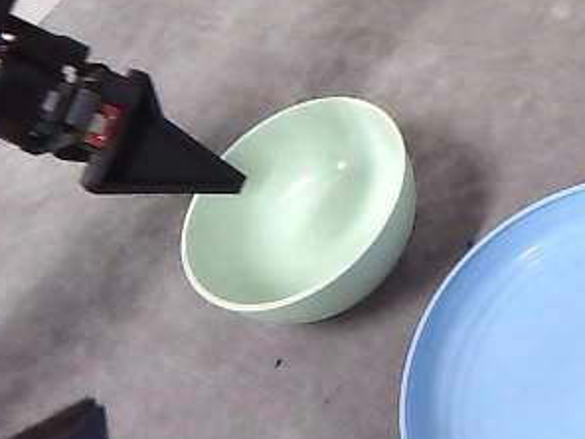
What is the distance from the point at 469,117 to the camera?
51.2 centimetres

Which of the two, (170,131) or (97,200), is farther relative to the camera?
(97,200)

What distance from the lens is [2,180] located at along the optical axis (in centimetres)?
73.4

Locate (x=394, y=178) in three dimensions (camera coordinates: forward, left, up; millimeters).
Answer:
(464, -53, 21)

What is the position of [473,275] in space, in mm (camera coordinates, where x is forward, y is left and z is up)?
(420, -86, -27)

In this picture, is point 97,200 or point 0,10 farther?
point 97,200

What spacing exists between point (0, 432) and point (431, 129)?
315 mm

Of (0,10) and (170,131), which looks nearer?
(0,10)

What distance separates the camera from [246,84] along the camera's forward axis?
64.7 cm

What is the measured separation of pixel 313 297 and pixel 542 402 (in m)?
0.118

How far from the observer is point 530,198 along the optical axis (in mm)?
456

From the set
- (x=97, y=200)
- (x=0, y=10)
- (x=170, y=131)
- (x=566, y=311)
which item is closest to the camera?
(x=566, y=311)

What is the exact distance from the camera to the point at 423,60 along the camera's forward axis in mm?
561

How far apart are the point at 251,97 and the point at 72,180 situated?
151mm

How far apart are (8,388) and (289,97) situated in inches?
10.01

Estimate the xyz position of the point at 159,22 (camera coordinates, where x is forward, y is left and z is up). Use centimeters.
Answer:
(75.6, 10.7, 16.1)

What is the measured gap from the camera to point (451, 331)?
1.359ft

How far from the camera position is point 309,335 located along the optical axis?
0.482 metres

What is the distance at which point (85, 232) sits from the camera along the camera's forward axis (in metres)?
0.642

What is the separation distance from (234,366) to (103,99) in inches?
6.18

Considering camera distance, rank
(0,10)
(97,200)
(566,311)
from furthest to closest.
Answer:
(97,200) > (0,10) > (566,311)

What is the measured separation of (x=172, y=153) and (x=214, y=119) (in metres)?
0.152

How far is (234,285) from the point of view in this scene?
488 mm
